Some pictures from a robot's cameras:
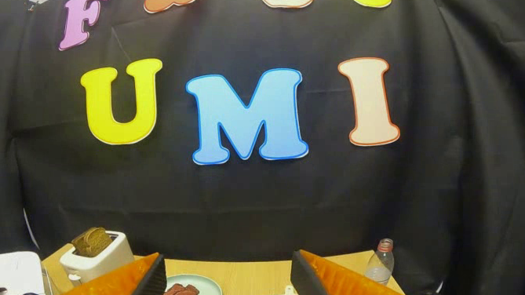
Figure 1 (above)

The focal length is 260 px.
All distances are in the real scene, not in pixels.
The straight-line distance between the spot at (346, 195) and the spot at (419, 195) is 26 cm.
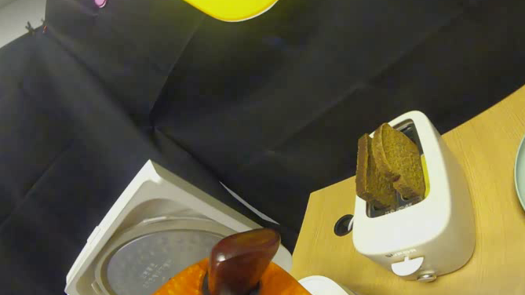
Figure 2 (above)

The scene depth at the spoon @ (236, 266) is 9 cm.
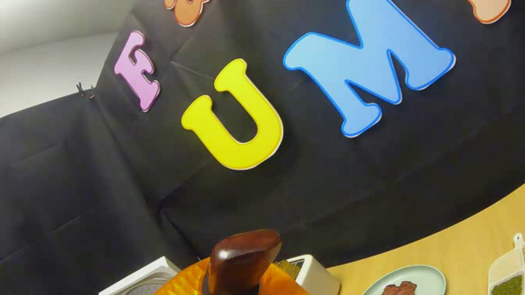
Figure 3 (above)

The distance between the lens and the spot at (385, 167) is 56 cm.
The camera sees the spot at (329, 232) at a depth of 69 cm.
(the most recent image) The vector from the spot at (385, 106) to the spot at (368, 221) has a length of 34 cm.
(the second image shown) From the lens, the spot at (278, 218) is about 83 cm away.
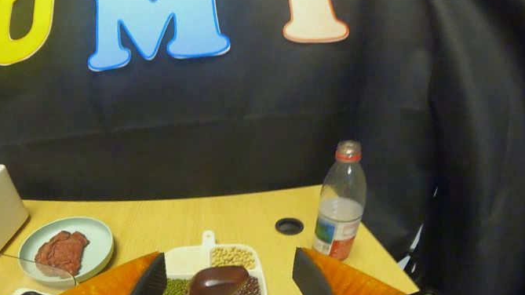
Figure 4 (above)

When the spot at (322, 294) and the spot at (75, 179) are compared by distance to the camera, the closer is the spot at (322, 294).
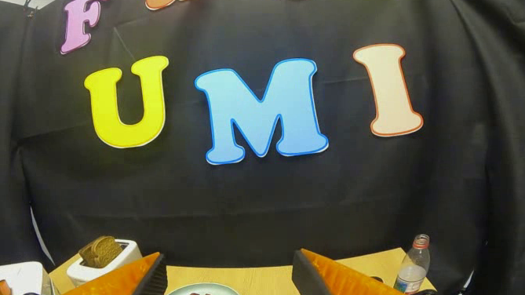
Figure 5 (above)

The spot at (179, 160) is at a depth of 69 cm.
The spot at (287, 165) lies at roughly 68 cm from the camera.
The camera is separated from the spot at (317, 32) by 66 cm.
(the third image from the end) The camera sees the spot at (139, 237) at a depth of 94 cm.
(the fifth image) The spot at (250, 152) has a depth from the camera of 68 cm.
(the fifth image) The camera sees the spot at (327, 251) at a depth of 68 cm.
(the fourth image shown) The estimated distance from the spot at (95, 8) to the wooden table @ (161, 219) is 59 cm.
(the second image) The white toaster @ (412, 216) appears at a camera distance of 22 cm.
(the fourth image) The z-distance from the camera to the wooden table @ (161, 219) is 47 cm.
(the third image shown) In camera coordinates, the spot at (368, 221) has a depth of 62 cm.
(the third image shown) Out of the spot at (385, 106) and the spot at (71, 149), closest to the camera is the spot at (385, 106).
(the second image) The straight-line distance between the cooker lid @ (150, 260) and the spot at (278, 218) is 66 cm.
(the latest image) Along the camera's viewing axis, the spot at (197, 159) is 69 cm out.
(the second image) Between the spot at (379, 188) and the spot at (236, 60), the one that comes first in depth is the spot at (379, 188).
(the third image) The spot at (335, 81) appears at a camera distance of 56 cm.
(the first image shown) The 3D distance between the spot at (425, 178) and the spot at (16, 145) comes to 152 cm.
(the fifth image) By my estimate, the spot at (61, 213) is 71 cm from the camera.
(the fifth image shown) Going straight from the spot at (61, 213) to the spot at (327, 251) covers 97 cm.
